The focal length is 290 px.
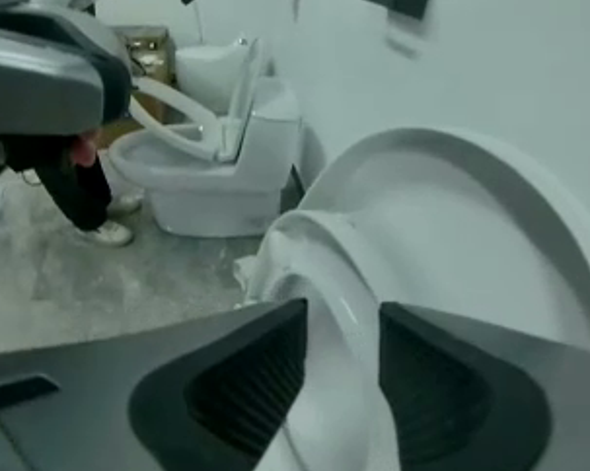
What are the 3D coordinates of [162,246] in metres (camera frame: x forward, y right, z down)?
(1.226, -0.548, 0.059)

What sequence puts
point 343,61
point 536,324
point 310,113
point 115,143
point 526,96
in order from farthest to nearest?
point 310,113, point 115,143, point 343,61, point 526,96, point 536,324

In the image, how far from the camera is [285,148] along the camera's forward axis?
0.974 metres

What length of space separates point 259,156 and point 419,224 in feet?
2.686

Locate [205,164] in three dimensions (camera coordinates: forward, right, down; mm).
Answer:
(1028, -325, -242)

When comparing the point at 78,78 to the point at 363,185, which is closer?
the point at 78,78

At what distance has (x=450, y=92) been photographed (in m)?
0.433

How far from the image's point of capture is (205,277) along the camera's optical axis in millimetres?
1155

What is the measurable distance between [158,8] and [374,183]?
260.3cm

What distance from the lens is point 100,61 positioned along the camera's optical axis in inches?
3.26

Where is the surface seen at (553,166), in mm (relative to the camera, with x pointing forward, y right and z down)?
(284, 331, -71)

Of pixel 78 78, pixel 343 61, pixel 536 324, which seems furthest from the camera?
pixel 343 61

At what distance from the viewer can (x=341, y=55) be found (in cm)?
83.8

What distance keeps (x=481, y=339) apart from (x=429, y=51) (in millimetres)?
577

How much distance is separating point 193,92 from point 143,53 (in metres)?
0.444

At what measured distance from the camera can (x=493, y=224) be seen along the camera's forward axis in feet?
0.574

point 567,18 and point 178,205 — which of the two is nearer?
point 567,18

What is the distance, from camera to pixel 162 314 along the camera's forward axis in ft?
3.394

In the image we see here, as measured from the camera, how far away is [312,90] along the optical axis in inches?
45.61

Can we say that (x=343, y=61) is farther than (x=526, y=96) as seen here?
Yes

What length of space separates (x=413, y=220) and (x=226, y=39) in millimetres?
2669

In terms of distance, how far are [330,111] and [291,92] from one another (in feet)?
0.525

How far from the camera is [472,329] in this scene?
0.285 feet
